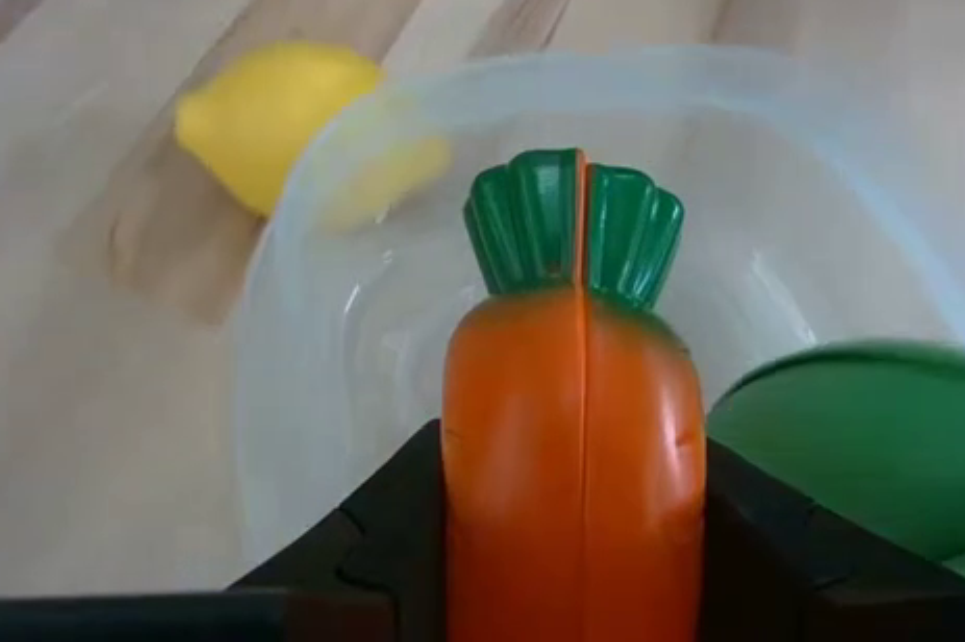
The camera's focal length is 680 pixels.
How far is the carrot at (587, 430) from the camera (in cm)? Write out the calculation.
True size: about 3.2 cm
Edges: (442, 430), (703, 430)
Apparent size = 703 - 442 = 261 px
Depth = focal length * true size / apparent size = 680 * 3.2 / 261 = 8.3 cm
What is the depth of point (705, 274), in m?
0.204
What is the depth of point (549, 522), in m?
0.075
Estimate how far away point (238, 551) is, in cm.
14.4
